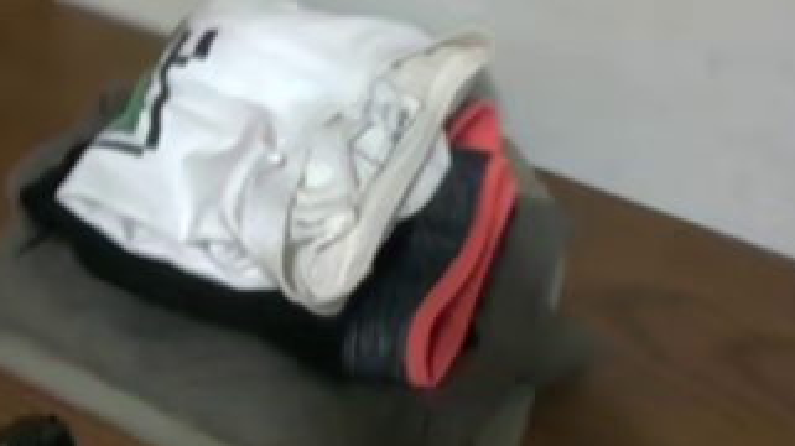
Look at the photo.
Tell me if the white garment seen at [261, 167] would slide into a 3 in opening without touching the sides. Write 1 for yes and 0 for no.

0

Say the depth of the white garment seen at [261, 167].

42.4 cm.

